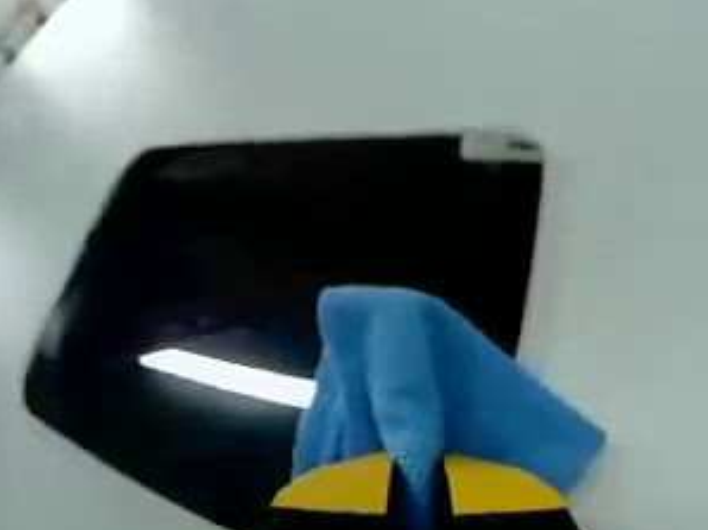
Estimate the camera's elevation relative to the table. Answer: about 14.5 centimeters
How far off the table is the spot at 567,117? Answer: about 0.0 centimeters
